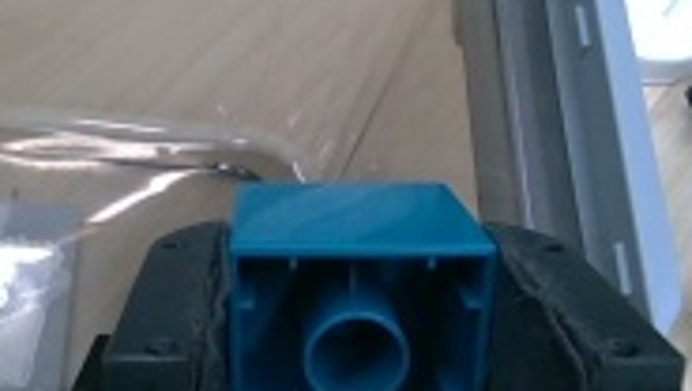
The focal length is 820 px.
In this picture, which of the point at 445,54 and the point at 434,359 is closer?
the point at 434,359

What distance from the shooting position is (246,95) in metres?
0.286

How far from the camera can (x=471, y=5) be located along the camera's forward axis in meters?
0.168

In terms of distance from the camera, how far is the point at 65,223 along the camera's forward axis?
250 mm

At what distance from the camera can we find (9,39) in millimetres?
278

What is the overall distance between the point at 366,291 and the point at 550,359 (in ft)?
0.078

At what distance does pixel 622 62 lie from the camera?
16.4 centimetres

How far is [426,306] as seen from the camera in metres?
0.104

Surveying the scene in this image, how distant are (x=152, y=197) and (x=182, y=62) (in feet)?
0.181

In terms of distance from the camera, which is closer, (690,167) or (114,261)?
(114,261)

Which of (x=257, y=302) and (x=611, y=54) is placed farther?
(x=611, y=54)

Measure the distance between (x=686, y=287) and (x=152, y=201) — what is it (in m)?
0.181

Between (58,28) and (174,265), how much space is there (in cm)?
21.8

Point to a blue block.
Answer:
(355, 328)

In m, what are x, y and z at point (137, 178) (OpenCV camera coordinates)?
(-0.068, -0.005, 0.262)

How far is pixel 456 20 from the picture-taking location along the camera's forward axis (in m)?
0.174

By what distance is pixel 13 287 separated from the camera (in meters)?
0.237

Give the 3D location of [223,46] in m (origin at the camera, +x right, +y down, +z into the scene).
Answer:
(-0.044, -0.053, 0.294)
